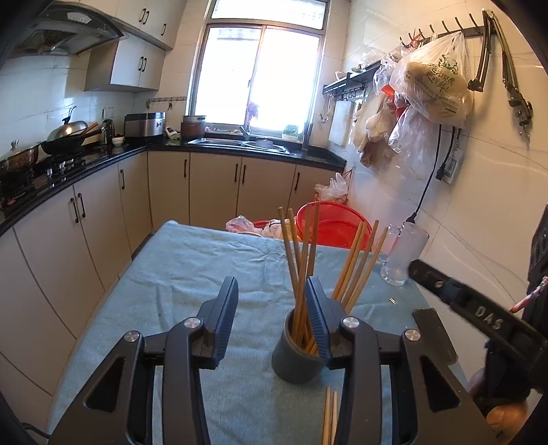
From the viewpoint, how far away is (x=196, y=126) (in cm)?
152.6

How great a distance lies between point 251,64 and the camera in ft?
4.97

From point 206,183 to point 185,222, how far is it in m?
0.38

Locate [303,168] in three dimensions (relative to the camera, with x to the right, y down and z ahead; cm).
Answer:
(21.3, -40.1, 137.9)

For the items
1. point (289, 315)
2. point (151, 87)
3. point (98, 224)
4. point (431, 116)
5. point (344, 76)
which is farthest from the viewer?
point (151, 87)

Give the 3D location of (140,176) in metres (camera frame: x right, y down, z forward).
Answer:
(-0.939, -0.368, 1.254)

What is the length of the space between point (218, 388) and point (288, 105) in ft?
6.61

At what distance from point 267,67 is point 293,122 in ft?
2.00

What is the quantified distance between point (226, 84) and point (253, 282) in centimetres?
192.9

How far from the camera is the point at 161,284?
34.6 centimetres

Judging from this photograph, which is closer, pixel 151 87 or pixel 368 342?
pixel 368 342

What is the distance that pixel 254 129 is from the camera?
1.80 metres

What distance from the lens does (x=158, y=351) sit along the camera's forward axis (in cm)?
6.1

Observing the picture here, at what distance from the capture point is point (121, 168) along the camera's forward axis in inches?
39.30

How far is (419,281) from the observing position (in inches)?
5.60

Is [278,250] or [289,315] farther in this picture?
[278,250]

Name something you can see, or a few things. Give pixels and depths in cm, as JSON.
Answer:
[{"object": "dark grey cup", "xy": [296, 359], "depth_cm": 20.4}]

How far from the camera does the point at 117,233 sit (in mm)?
1073
